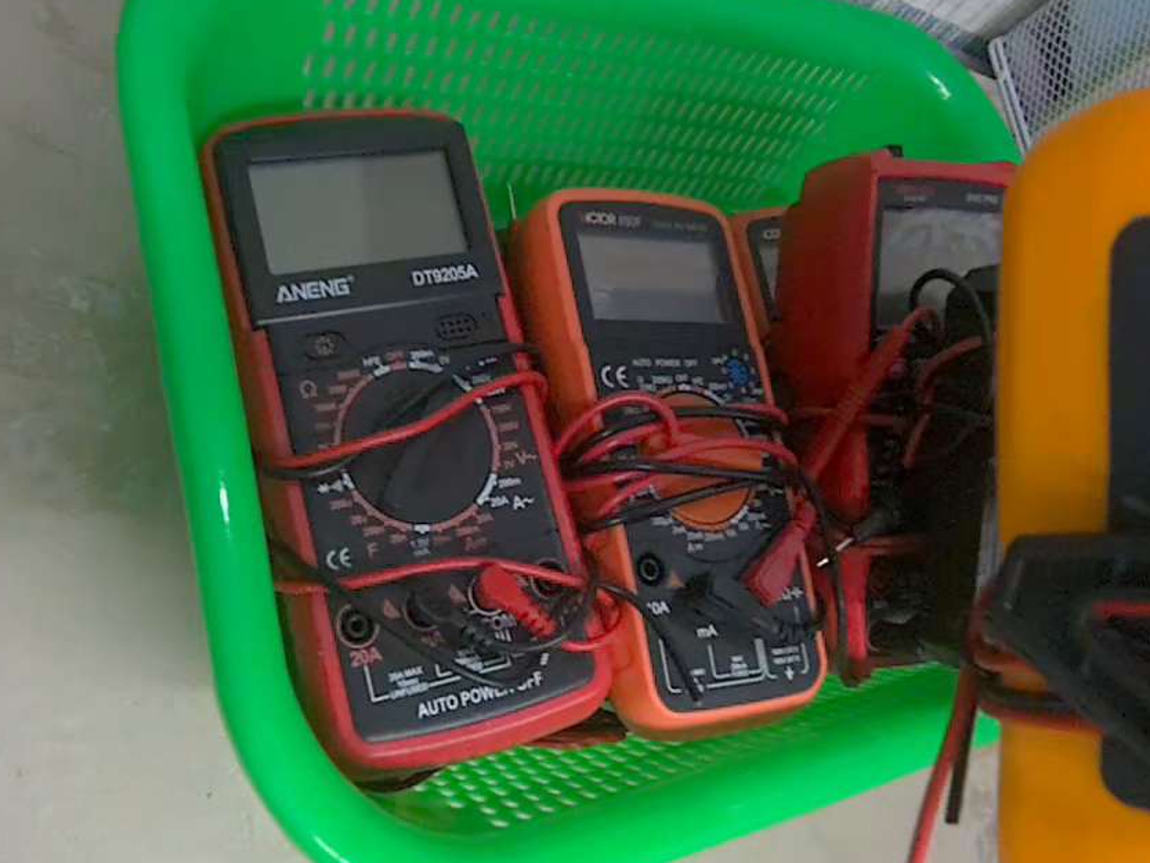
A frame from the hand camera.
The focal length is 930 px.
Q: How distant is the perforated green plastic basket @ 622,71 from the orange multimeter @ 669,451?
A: About 5.7 in
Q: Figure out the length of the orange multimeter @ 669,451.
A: About 6.6 in
